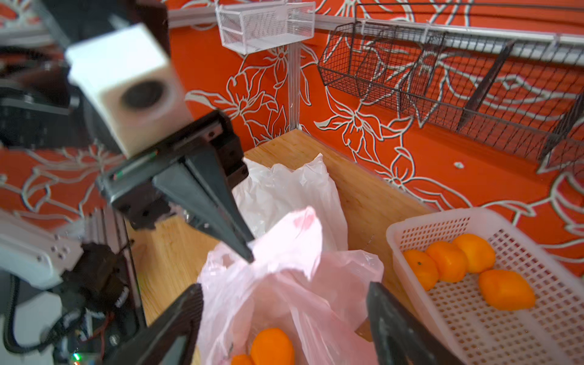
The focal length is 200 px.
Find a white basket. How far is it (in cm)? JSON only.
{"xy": [258, 27], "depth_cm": 53.7}
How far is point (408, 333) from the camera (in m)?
0.067
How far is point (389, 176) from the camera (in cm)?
69.7
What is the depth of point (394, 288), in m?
0.443
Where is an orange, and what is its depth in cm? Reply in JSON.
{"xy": [505, 290], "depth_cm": 36.9}
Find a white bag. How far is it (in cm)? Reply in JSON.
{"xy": [276, 190], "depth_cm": 58.0}
